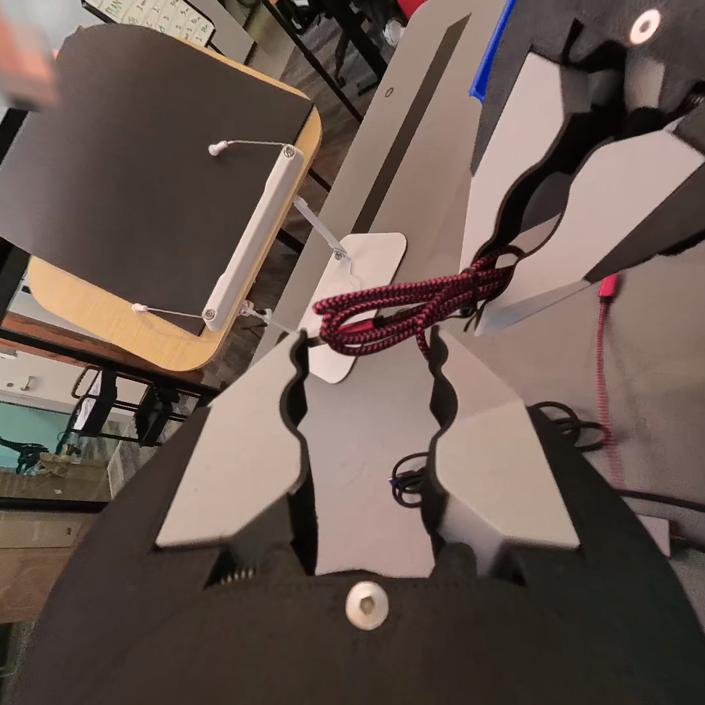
- the spot at 440,363 vs the spot at 232,439 nearer: The spot at 232,439
- the spot at 639,557 vs the spot at 489,195 nearer: The spot at 639,557
- the spot at 587,400 vs the spot at 563,596 nearer: The spot at 563,596
- camera range to the spot at 46,579: 252 centimetres
- point-to-point distance the spot at 563,596–the spot at 489,195: 13 centimetres
- distance the spot at 46,579 to the spot at 639,557: 369 centimetres
- straight-line distance the spot at 440,363 to the spot at 232,439: 7 centimetres
